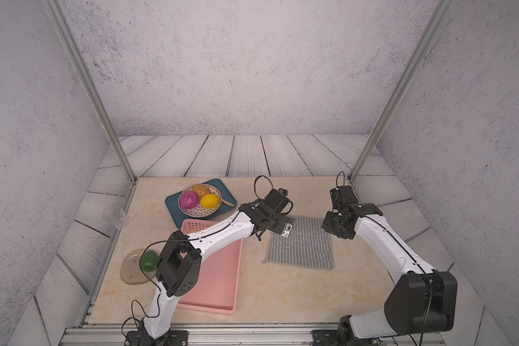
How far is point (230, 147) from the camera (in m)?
1.135
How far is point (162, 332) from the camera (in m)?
0.632
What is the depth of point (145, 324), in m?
0.644
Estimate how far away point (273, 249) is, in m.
0.962
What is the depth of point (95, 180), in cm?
93.7
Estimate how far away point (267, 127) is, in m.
1.047
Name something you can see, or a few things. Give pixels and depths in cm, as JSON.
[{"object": "brown toy fruit", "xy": [201, 190], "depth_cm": 111.0}, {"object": "aluminium base rail", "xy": [180, 341], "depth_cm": 74.5}, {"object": "patterned ceramic plate", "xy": [199, 211], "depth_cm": 108.3}, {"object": "purple toy fruit", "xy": [188, 199], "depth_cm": 105.7}, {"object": "teal rectangular tray", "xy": [225, 194], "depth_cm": 115.4}, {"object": "yellow toy lemon", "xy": [210, 200], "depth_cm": 108.0}]
